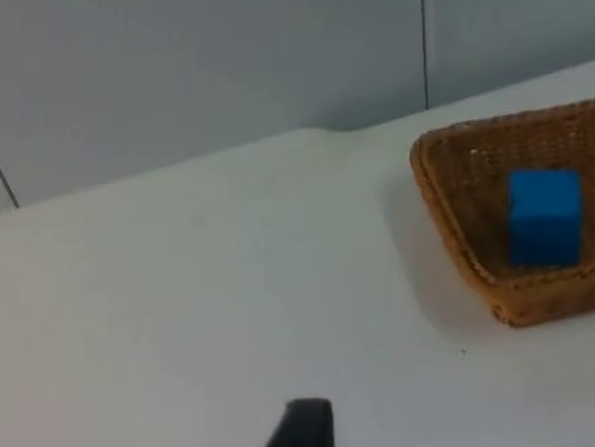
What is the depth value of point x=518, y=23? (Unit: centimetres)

81.2

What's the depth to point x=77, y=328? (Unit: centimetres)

65.7

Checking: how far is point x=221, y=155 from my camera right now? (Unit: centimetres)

79.7

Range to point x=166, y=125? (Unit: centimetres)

77.4

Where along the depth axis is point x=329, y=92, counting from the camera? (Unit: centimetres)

80.2

